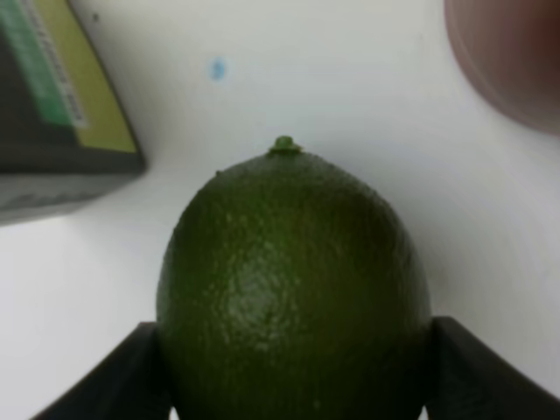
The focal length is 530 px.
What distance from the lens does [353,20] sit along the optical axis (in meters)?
0.15

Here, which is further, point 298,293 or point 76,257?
point 76,257

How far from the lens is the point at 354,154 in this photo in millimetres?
160

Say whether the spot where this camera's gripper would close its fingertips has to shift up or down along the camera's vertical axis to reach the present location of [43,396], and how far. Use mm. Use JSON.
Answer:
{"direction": "down", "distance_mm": 31}

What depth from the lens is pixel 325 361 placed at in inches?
3.42

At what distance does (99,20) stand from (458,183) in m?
0.12

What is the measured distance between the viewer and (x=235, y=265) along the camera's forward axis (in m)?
0.09

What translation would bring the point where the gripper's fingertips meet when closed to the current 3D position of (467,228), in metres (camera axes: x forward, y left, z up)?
(0.040, -0.052, 0.026)

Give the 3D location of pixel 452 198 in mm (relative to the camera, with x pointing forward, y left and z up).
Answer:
(159, -52, 5)

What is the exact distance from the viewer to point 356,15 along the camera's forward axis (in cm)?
15.5

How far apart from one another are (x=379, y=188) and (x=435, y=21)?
5.1 centimetres

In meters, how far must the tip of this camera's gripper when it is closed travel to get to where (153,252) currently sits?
0.07

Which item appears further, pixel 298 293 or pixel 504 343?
pixel 504 343

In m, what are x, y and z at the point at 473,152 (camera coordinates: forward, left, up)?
(0.158, -0.058, 0.018)

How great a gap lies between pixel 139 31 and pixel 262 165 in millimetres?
84

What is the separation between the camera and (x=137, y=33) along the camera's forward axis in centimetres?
16.2

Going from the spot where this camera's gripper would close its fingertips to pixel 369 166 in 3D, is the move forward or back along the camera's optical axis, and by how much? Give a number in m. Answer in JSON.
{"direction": "forward", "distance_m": 0.041}

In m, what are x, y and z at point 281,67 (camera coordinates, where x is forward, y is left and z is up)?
(0.159, 0.000, 0.044)

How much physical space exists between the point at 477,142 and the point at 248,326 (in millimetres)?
103

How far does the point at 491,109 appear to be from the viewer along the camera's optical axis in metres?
0.16

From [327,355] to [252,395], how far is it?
0.046ft

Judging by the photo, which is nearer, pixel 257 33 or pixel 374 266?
pixel 374 266

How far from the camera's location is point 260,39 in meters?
0.16

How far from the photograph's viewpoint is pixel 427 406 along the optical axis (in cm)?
11.4

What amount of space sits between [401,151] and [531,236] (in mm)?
46
